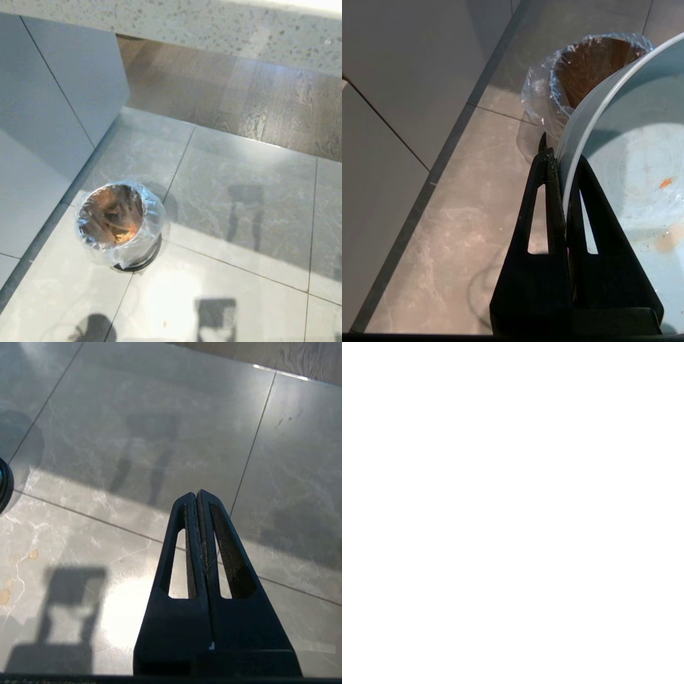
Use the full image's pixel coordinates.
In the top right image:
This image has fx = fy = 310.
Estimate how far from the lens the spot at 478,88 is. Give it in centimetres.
91 cm.
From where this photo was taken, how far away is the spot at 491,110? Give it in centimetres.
88 cm.
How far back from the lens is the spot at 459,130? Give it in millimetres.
859 mm.
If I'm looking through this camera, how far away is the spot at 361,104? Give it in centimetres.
43 cm.
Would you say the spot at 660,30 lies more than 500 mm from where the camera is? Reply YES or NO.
YES.
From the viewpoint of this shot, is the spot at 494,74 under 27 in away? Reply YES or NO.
NO.
